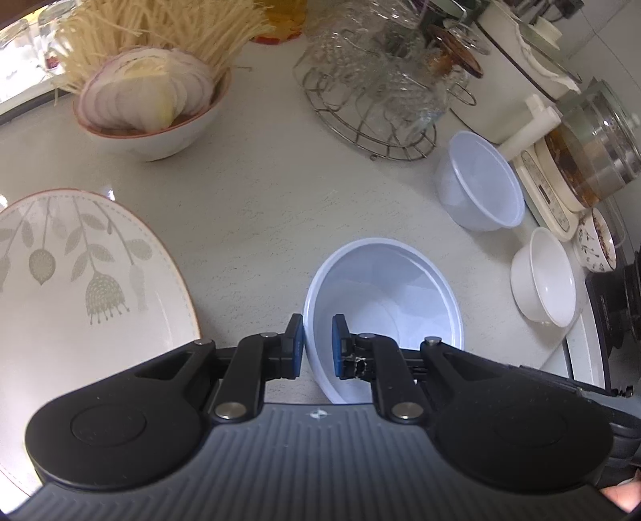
Give a pixel on a translucent plastic bowl, and its distance along the optical axis in centimetres. (384, 296), 21 cm
From where this photo was taken, how far away is pixel (515, 74) in centimetres? A rough figure will do. Number only. 27
For the log: distance between pixel (160, 211) and pixel (530, 358) in centimetres? A rough figure will do. Number only. 40
Find the leaf-patterned plate. Give the pixel, then the depth in centimetres. (80, 280), 14 cm
Does the camera see pixel (337, 75) from a shorter distance than the white ceramic bowl at pixel (545, 280)? yep
